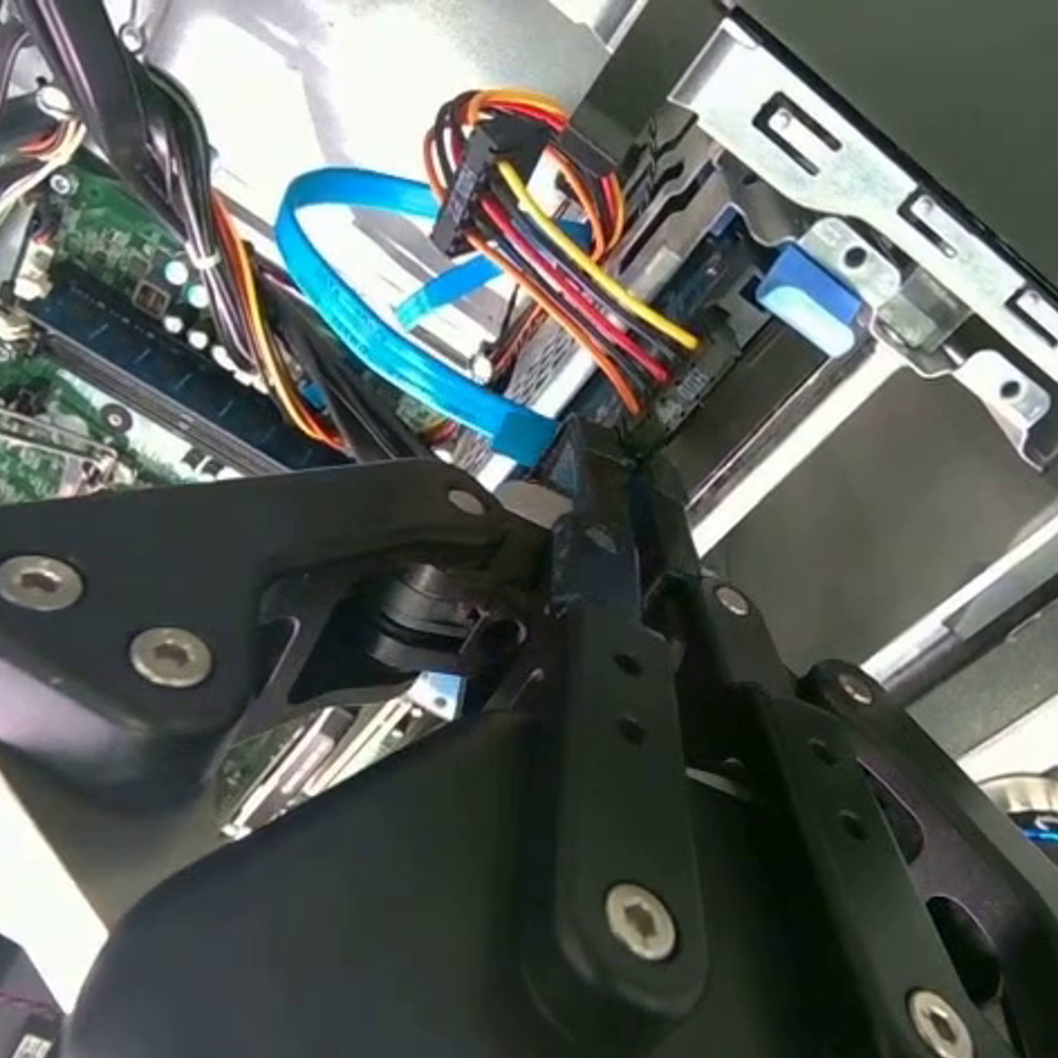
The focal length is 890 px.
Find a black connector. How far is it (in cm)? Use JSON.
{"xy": [507, 140], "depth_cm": 14.4}
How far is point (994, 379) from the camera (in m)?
0.146
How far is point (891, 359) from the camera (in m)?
0.150
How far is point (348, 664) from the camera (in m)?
0.105
